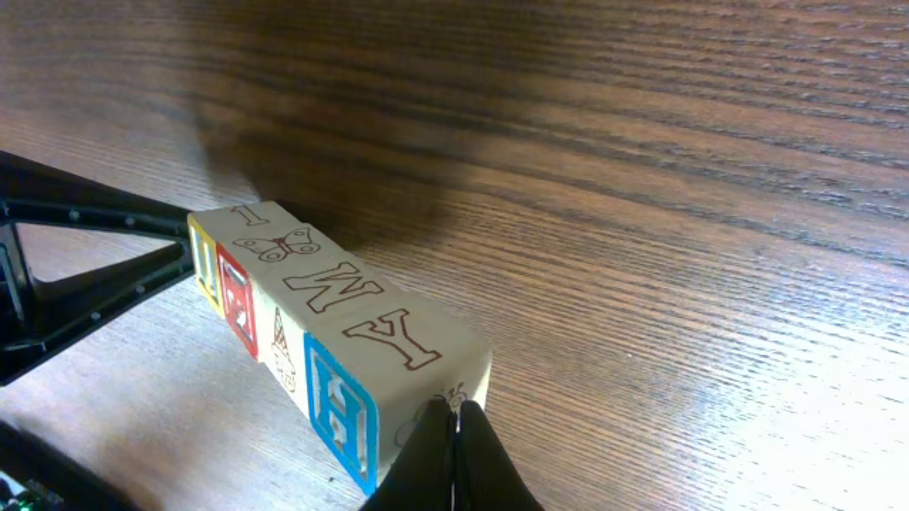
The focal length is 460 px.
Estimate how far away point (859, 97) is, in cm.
9.7
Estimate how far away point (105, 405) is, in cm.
32.4
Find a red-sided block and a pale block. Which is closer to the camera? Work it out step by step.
Red-sided block: pixel (235, 277), depth ≈ 13.4 cm
Pale block: pixel (395, 354), depth ≈ 9.6 cm
Depths: 9.6 < 13.4
Closer: pale block
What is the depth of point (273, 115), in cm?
16.7
